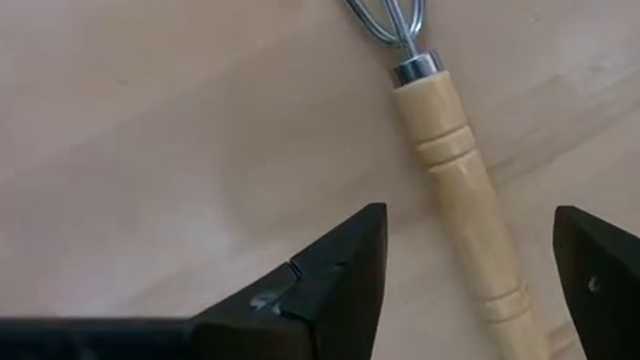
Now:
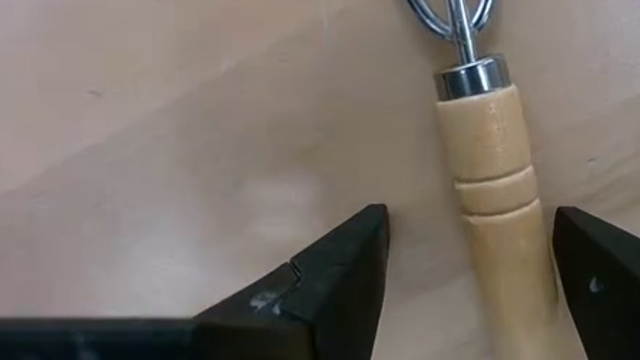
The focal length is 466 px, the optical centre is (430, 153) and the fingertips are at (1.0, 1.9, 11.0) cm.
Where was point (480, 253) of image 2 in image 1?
[440, 196]
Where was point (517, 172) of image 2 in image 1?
[458, 130]
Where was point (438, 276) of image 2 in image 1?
[406, 221]
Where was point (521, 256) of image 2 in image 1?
[473, 193]
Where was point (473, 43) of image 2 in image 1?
[413, 45]
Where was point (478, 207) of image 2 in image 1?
[435, 158]
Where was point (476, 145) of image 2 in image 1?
[426, 115]
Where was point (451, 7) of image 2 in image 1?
[394, 24]
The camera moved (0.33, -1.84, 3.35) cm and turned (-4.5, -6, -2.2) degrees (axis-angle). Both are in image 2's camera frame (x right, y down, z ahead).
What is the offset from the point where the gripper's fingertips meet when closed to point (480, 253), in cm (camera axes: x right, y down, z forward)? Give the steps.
Match in image 1: (440, 196)
Lens distortion: small
With the camera's turn undone = (440, 196) rotated by (4.5, 6, 2.2) degrees = (488, 161)
Shift in y = 161 − 253 = -92 px
Pixels from centre = 161 − 153 = 8 px
Depth = (focal length × move down − pixels from centre × move ahead) ÷ shift = (466 × (-1.84) − 8 × 3.35) ÷ (-92) = (-857.44 − 26.8) ÷ (-92) = -884.24 ÷ (-92) = 9.6 cm
Right of the camera = (x − centre x) × depth ÷ focal length = (480 − 430) × 9.6 ÷ 466 = 1.0 cm
Down from the camera = (y − centre y) × depth ÷ focal length = (253 − 153) × 9.6 ÷ 466 = 2.1 cm
From the fingertips = (right, down, depth) − fingertips = (1.0, 2.1, 9.6) − (1.0, 1.9, 11.0) = (0.0, 0.2, -1.4) cm
Would closing now pinch that exact spot? yes
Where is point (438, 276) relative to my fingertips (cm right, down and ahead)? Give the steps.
Match in image 1: (406, 221)
Lens distortion: small
With the camera's turn undone = (406, 221) rotated by (4.5, 6, 2.2) degrees = (453, 184)
Shift in y = 184 − 276 = -92 px
Pixels from centre = 184 − 153 = 31 px
Depth = (focal length × move down − pixels from centre × move ahead) ÷ shift = (466 × (-1.84) − 31 × 3.35) ÷ (-92) = (-857.44 − 103.85) ÷ (-92) = -961.29 ÷ (-92) = 10.4 cm
Right of the camera = (x − centre x) × depth ÷ focal length = (438 − 430) × 10.4 ÷ 466 = 0.2 cm
Down from the camera = (y − centre y) × depth ÷ focal length = (276 − 153) × 10.4 ÷ 466 = 2.7 cm
From the fingertips = (right, down, depth) − fingertips = (0.2, 2.7, 10.4) − (1.0, 1.9, 11.0) = (-0.8, 0.8, -0.6) cm
Would closing now pinch that exact spot? yes
